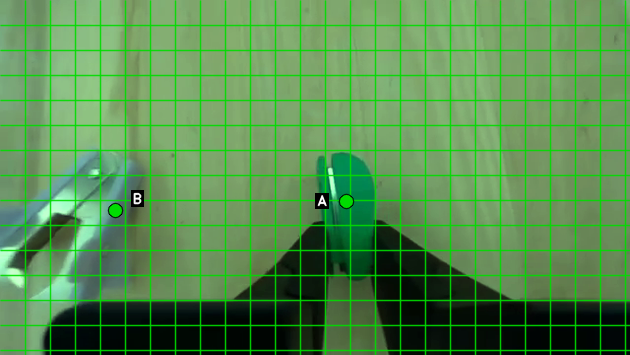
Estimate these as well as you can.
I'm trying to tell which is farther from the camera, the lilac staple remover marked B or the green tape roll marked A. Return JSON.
{"value": "lilac staple remover"}
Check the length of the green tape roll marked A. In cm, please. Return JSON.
{"value_cm": 3.8}
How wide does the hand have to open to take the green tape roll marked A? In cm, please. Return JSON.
{"value_cm": 1.6}
